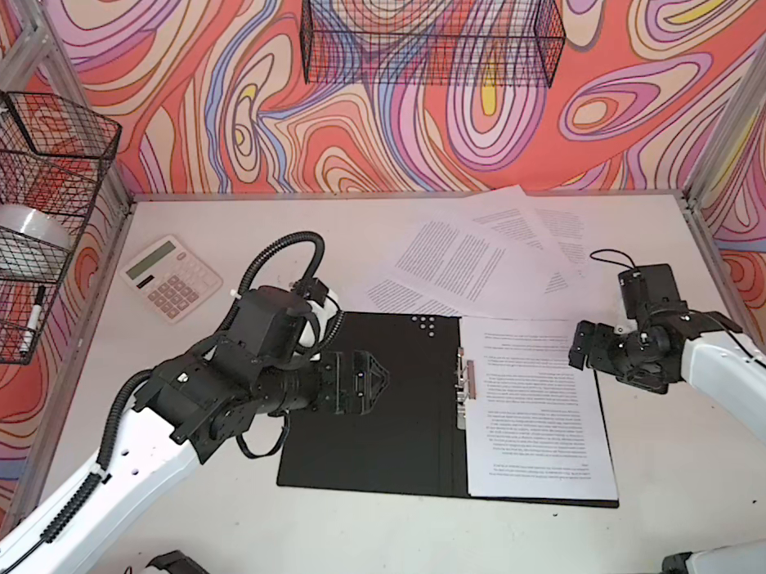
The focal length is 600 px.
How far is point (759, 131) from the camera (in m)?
1.084
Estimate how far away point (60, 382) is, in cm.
101.5
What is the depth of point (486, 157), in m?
1.223
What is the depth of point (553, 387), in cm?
95.9
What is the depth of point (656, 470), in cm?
88.0
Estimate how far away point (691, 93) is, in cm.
111.2
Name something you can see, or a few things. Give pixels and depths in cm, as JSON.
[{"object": "metal folder clip mechanism", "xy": [465, 367], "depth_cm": 97.3}, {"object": "pink desk calculator", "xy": [167, 273], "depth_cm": 107.1}, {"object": "white tape roll", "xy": [27, 226], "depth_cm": 75.2}]
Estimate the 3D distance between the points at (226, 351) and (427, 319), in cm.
54.0
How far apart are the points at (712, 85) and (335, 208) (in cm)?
75.8
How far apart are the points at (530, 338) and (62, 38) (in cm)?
93.1
